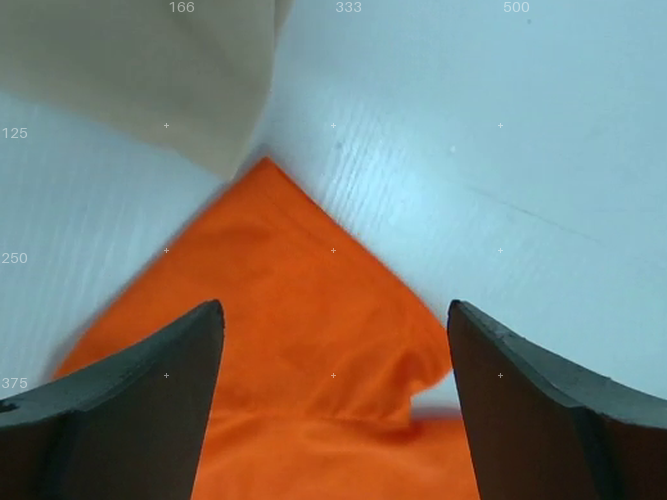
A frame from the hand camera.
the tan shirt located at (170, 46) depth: 6.8 inches
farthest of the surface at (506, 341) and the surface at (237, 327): the surface at (237, 327)
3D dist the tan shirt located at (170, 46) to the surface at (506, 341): 5.7 inches
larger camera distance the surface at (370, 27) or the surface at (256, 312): the surface at (256, 312)
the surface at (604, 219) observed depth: 10.4 inches
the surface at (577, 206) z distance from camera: 10.1 inches
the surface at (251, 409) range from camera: 10.1 inches
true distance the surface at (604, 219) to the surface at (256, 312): 7.4 inches
